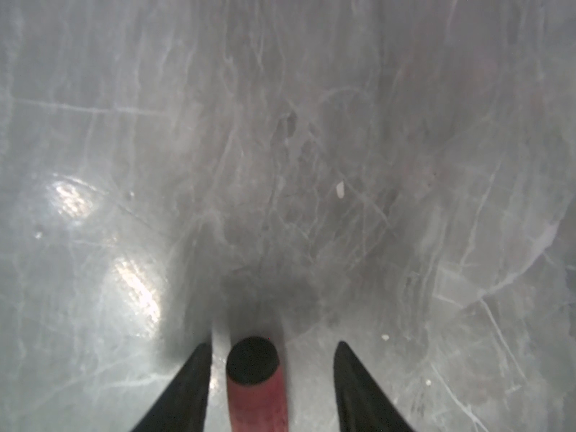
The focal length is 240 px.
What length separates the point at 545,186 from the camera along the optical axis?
12.2cm

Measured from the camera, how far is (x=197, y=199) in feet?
0.275

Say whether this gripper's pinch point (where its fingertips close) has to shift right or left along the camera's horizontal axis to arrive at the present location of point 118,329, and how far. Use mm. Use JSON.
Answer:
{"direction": "left", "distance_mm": 56}

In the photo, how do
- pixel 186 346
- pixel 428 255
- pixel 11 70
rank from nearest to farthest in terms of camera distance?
pixel 11 70, pixel 186 346, pixel 428 255

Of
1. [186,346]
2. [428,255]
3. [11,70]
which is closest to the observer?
[11,70]

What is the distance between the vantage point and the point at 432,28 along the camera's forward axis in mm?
94

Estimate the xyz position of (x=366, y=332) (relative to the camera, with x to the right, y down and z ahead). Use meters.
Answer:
(0.036, 0.050, 0.112)

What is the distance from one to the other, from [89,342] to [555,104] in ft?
0.695

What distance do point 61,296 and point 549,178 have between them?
209 millimetres

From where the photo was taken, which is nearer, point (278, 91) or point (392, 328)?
point (278, 91)

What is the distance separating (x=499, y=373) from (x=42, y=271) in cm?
21.8

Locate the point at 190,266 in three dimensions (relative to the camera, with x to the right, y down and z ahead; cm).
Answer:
(-3.6, 1.8, 8.7)

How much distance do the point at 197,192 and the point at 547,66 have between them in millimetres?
153

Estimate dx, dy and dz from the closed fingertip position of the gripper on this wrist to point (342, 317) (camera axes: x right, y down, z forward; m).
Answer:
(0.030, -0.010, 0.014)

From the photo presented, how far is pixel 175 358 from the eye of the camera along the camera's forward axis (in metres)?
0.092

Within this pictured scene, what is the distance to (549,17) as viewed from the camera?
10.5 cm

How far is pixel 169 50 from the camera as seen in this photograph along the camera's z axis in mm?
74

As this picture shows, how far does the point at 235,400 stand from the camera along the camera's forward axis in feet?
0.261

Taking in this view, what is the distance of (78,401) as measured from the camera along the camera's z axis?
0.282 feet

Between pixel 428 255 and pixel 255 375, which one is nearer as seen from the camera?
pixel 255 375

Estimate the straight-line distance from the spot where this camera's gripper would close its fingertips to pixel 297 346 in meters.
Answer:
0.015

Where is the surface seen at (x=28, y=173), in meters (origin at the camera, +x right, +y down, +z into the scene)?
(-0.080, -0.012, 0.070)

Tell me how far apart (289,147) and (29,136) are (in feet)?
0.264

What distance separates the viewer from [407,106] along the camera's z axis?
0.097 m

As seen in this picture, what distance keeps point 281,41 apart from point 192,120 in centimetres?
3.9

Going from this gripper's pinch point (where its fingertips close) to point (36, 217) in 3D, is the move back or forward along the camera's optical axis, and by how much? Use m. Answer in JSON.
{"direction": "back", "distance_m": 0.021}
